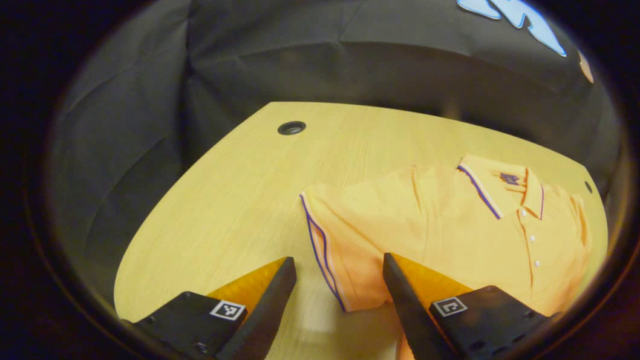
Along the camera's viewing axis, point (340, 168) is 29 centimetres out.
Looking through the camera, point (284, 165) is about 30 centimetres away.
Comparing how far point (378, 145) and point (176, 214) are from the camera, the farther is point (378, 145).
Seen from the camera, point (493, 96) lies at a depth of 28 centimetres.
Seen from the camera, point (318, 172) lies at a depth of 29 centimetres.
The straight-line distance between point (284, 165) and point (318, 172) is 6 centimetres.
The camera is separated from point (270, 169) by 30 centimetres.
